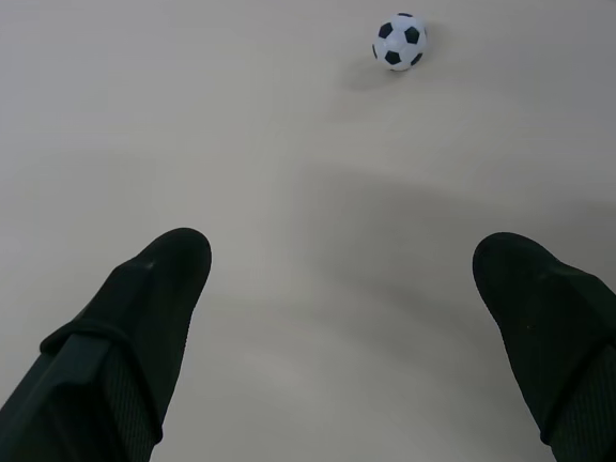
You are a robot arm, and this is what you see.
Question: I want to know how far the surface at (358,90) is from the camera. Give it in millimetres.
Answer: About 193 millimetres.

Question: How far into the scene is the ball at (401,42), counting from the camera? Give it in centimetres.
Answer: Around 19.6 centimetres.

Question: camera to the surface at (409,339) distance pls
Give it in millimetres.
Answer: Depth: 108 millimetres.

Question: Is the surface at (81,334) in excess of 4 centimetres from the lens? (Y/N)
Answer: Y

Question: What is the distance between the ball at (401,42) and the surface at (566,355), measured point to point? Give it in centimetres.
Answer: That's roughly 16.7 centimetres.

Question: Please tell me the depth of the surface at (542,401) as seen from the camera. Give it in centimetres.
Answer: The depth is 7.5 centimetres.

